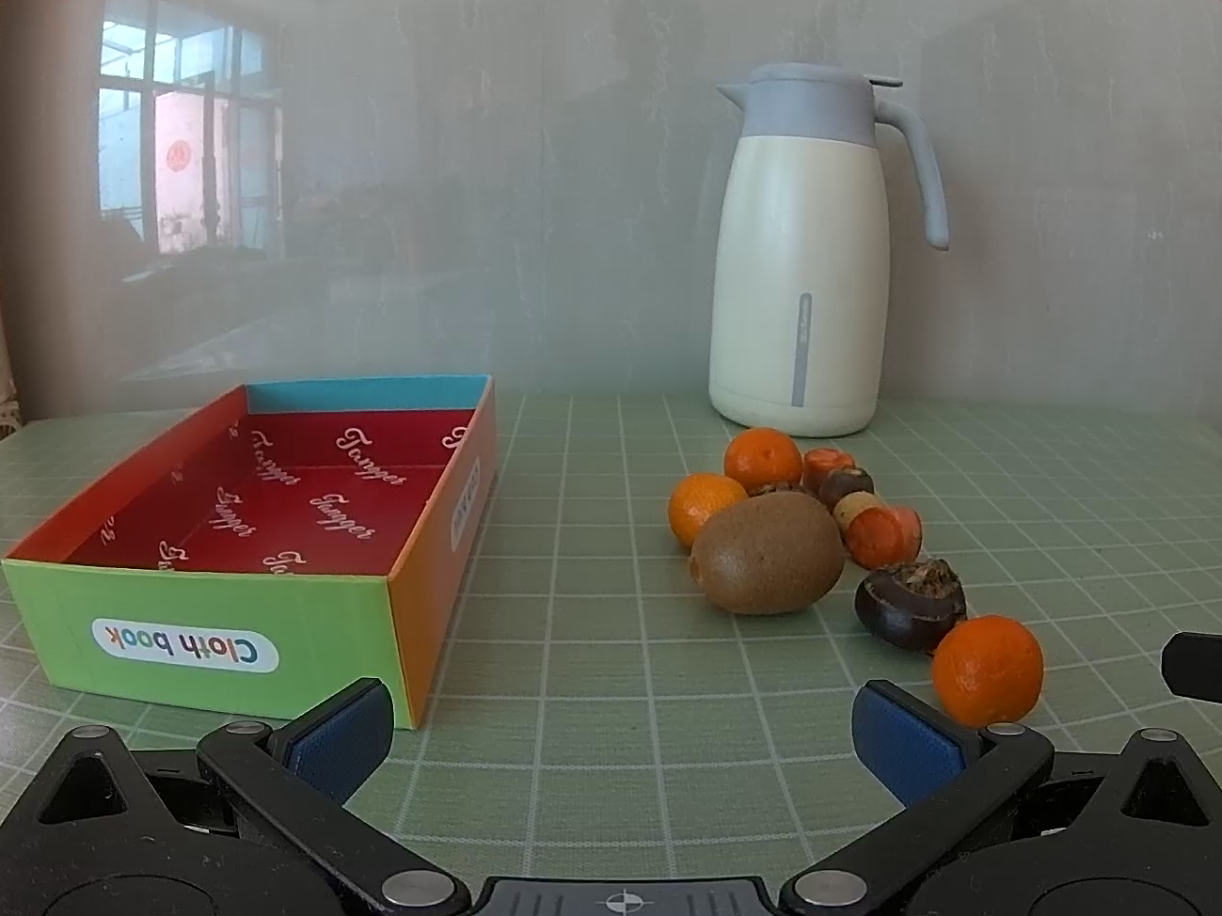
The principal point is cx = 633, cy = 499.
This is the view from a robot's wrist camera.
Q: Give the position of the cream thermos jug in the camera frame (x right, y down, z forward), in cm.
A: (11.8, -17.1, 42.7)
Q: Taking the camera as the origin, where is the brown kiwi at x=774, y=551? Express it as x, y, z in cm along x right, y down, z forward.
A: (5.6, 1.3, 26.0)
